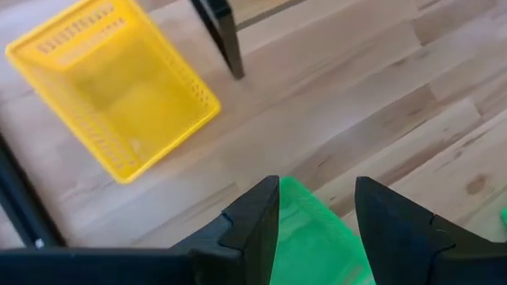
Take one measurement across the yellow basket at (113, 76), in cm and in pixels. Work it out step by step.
Actual size ≈ 11.9 cm
Edge pixels: (63, 121), (164, 36)
Size in the image = √((164 - 63)² + (121 - 36)²) = 132 px
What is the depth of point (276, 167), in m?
0.348
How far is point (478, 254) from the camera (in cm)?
5.6
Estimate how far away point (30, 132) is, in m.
0.300
